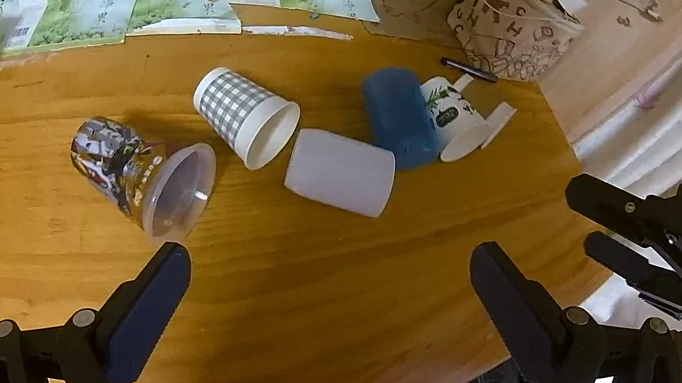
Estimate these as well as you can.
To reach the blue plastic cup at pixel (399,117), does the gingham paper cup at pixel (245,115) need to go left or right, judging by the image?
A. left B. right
B
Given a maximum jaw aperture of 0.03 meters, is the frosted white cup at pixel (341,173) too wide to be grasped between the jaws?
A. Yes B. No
A
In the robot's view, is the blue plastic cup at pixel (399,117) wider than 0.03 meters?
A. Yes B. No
A
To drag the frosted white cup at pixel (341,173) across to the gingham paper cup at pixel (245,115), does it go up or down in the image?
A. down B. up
B
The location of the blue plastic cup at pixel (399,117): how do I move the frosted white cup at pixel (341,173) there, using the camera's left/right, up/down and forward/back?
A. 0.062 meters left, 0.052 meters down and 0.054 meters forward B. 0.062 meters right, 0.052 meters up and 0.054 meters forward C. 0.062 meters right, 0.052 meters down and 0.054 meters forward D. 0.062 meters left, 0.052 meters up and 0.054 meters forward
B
